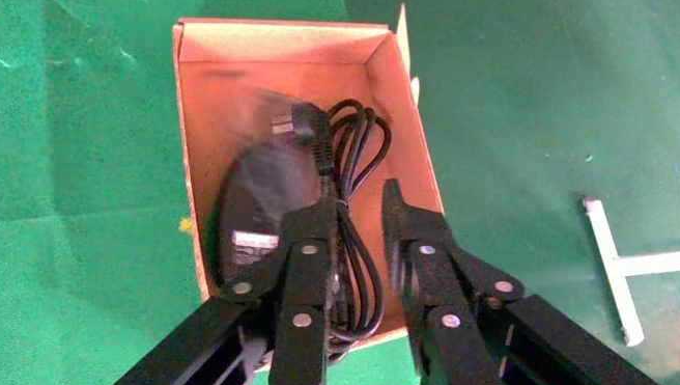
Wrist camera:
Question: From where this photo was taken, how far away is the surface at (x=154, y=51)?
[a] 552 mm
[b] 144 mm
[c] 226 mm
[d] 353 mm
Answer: [d]

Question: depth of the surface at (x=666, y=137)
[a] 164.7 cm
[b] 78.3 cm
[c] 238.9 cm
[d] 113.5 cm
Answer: [a]

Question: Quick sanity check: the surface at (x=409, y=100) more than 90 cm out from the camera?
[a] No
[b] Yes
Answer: [a]

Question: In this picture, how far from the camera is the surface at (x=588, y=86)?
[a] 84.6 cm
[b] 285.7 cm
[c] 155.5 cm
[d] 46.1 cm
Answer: [c]

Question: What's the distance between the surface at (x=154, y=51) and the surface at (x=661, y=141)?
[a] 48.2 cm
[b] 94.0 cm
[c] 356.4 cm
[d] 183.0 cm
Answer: [d]

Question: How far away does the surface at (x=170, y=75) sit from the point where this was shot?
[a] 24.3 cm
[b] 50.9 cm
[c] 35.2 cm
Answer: [c]

